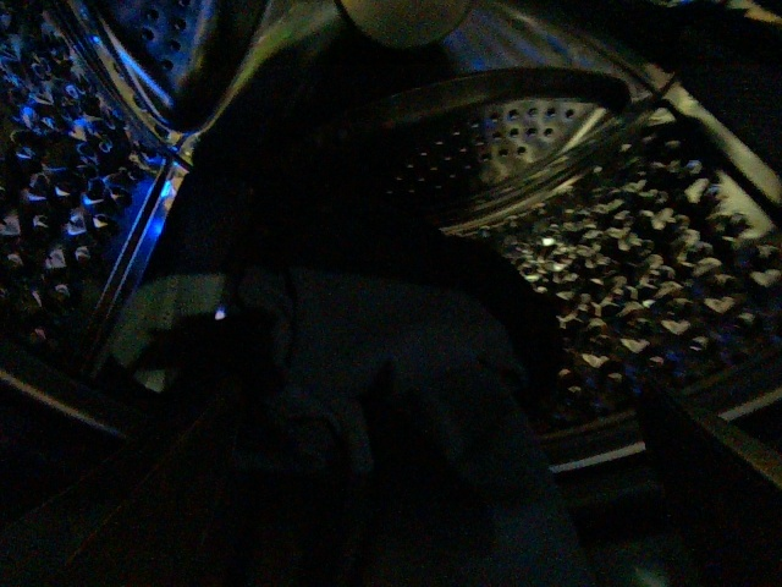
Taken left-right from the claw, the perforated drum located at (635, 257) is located 0.194 metres to the right.
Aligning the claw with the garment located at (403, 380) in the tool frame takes 0.003 metres to the left and 0.099 metres down.
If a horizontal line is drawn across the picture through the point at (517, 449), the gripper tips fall above it.
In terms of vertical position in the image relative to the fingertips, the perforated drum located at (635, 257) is further up.
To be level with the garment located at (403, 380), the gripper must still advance 0.123 metres.
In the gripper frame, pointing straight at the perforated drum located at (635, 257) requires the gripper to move down.
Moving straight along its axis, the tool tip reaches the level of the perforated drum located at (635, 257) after 0.287 metres.
